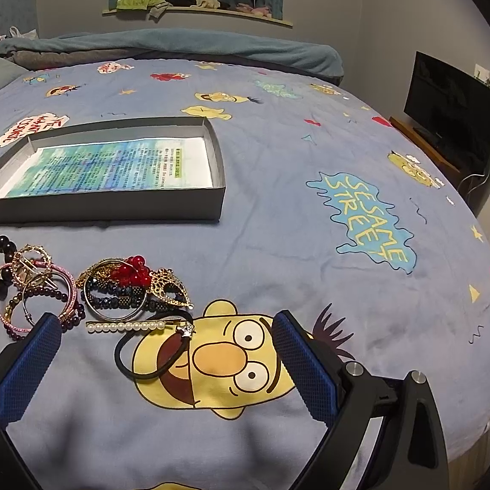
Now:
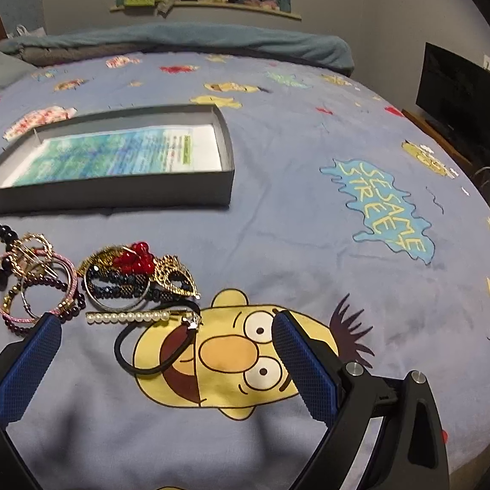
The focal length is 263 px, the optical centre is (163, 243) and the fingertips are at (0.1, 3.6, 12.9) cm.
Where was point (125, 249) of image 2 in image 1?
[122, 262]
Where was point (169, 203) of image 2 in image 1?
[163, 217]
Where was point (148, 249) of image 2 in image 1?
[144, 262]
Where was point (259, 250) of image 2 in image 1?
[248, 263]
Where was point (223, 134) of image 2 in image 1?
[214, 148]
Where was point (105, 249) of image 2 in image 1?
[103, 262]
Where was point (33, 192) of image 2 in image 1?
[30, 203]
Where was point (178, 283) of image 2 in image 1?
[173, 295]
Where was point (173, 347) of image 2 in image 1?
[169, 353]
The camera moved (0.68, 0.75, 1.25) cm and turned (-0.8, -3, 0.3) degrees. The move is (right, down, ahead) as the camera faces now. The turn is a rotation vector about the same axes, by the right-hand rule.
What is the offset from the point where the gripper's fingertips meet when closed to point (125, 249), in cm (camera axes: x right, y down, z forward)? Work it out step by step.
Match in image 1: (122, 262)
Lens distortion: small
With the camera's turn undone = (122, 262) rotated by (0.8, 3, -0.3) degrees = (136, 258)
Parallax in x = 136 - 125 = 11 px
Pixels from centre = 136 - 163 = -27 px
Depth = (focal length × move right - pixels from centre × move ahead) / parallax = (263 × 0.68 - (-27) × 1.25) / 11 = (178.84 - (-33.75)) / 11 = 212.59 / 11 = 19.3 cm
Right of the camera = (x - centre x) × depth / focal length = (125 - 163) × 19.3 / 263 = -2.8 cm
Down from the camera = (y - centre y) × depth / focal length = (249 - 243) × 19.3 / 263 = 0.4 cm
Offset = (right, down, depth) - fingertips = (-2.8, 0.4, 19.3) - (0.1, 3.6, 12.9) = (-2.9, -3.2, 6.4) cm
Between the fingers? no
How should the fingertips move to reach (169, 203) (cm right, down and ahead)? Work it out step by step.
Match in image 1: (163, 217)
Lens distortion: small
With the camera's turn undone = (163, 217) rotated by (0.8, 3, -0.3) degrees = (177, 213)
Parallax in y = 213 - 203 = 10 px
Pixels from centre = 213 - 243 = -30 px
Depth = (focal length × move down - pixels from centre × move ahead) / parallax = (263 × 0.75 - (-30) × 1.25) / 10 = (197.25 - (-37.5)) / 10 = 234.75 / 10 = 23.5 cm
Right of the camera = (x - centre x) × depth / focal length = (169 - 163) × 23.5 / 263 = 0.5 cm
Down from the camera = (y - centre y) × depth / focal length = (203 - 243) × 23.5 / 263 = -3.6 cm
Offset = (right, down, depth) - fingertips = (0.5, -3.6, 23.5) - (0.1, 3.6, 12.9) = (0.4, -7.2, 10.6) cm
Between the fingers? no
